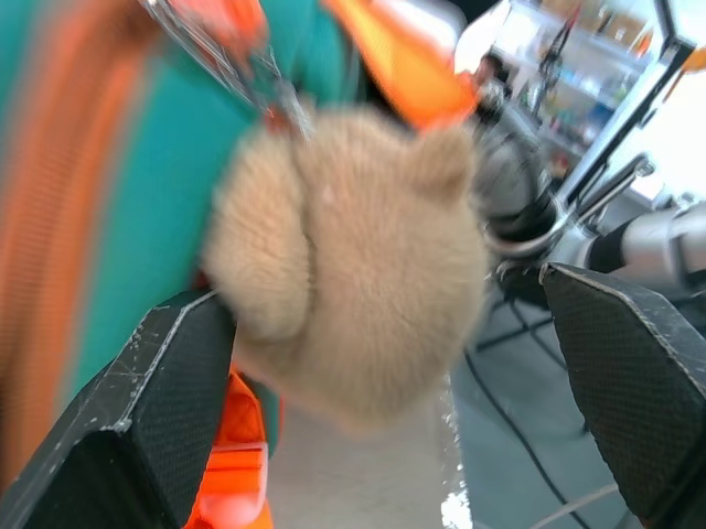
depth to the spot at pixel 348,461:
31.7 cm
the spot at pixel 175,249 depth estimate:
8.8 cm
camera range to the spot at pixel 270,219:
8.8 cm
